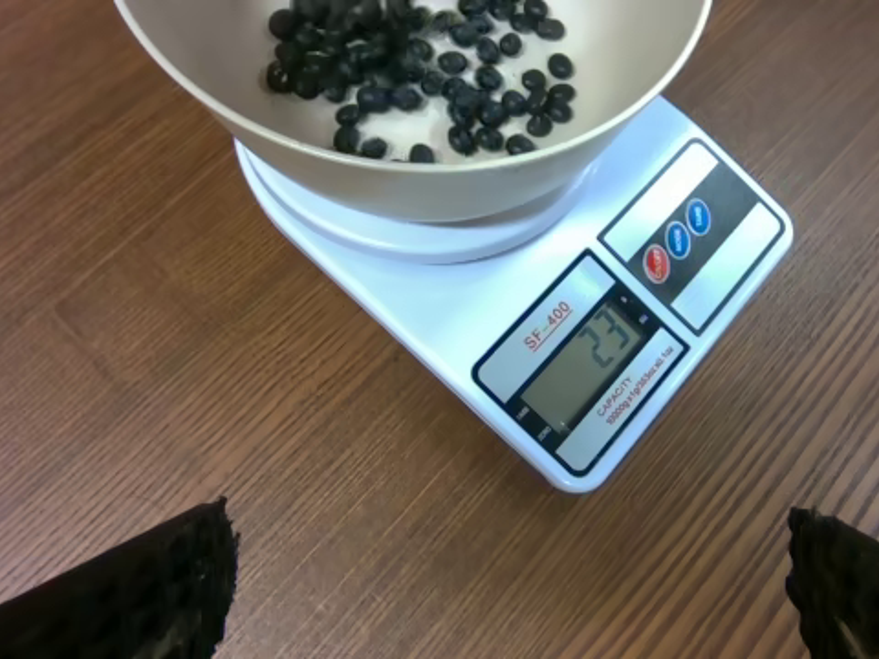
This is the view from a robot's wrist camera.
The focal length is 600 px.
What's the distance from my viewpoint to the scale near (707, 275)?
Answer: 0.239 metres
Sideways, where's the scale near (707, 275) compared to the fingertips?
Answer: Right: 0.074 metres
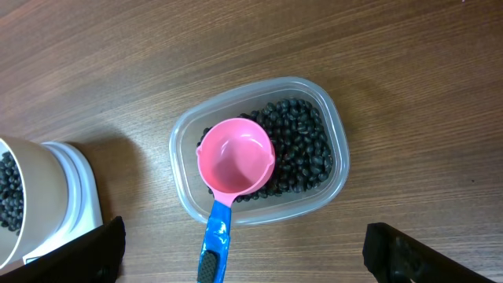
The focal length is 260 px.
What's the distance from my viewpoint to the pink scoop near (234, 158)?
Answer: 0.266 metres
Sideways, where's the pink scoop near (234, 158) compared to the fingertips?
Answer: Left: 0.016 metres
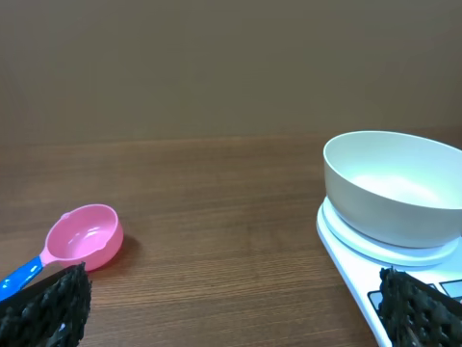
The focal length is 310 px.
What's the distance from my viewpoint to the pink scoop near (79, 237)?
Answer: 0.347 metres
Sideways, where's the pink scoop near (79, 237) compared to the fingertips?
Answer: Left: 0.182 metres
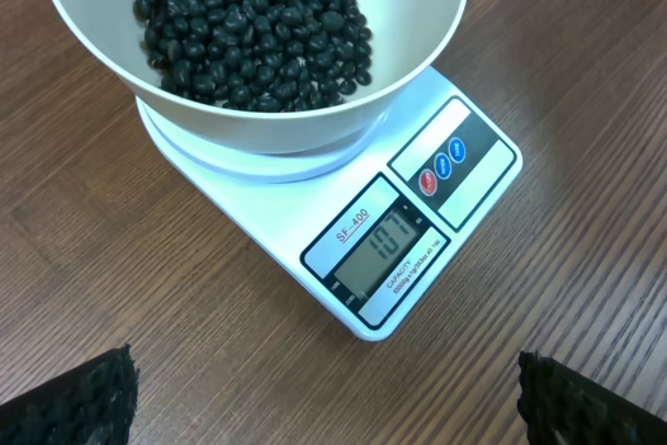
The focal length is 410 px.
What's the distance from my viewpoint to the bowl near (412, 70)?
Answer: 0.165 metres
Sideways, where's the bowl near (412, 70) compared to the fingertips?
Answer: Right: 0.031 metres
